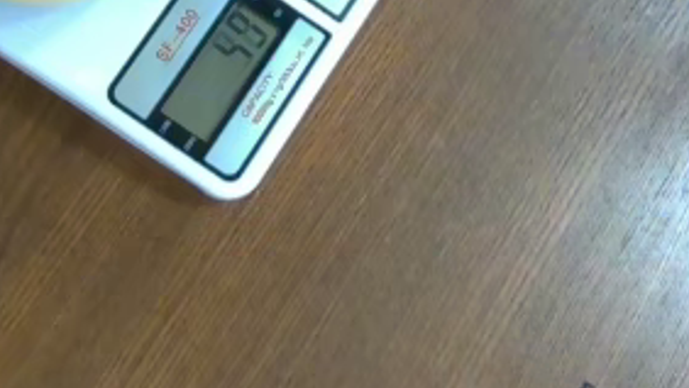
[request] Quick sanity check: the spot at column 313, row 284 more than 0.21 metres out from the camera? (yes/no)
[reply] yes
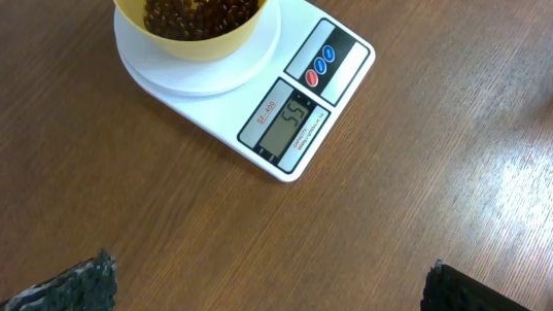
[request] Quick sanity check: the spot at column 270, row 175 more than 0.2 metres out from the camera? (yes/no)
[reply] yes
